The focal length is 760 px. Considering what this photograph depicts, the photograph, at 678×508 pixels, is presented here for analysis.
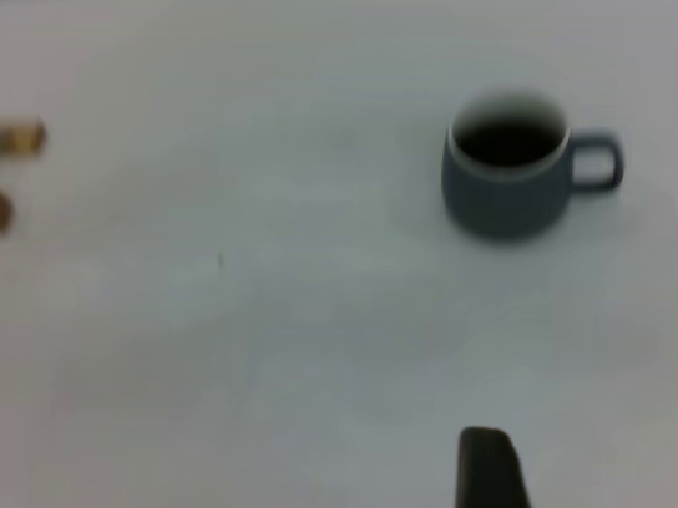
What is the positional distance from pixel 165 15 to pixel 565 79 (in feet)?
1.290

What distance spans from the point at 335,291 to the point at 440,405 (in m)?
0.119

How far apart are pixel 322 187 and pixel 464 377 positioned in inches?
8.03

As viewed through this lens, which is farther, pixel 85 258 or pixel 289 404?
pixel 85 258

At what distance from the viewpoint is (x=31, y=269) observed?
0.619 m

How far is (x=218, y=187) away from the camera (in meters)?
0.642

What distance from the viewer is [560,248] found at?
570mm

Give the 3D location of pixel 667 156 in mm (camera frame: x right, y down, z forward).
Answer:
(260, -77, 604)

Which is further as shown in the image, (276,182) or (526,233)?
(276,182)

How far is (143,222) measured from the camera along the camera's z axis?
63.1cm

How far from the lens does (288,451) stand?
1.669ft

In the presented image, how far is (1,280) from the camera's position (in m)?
0.616

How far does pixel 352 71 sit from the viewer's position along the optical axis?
0.698m

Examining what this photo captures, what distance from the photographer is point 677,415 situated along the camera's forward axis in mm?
491

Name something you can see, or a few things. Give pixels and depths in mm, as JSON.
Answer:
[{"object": "cup", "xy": [504, 197], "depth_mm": 509}]

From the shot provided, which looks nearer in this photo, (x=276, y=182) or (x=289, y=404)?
(x=289, y=404)

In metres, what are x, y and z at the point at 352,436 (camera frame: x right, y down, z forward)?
(0.009, 0.123, 0.509)

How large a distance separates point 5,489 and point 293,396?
0.204 meters
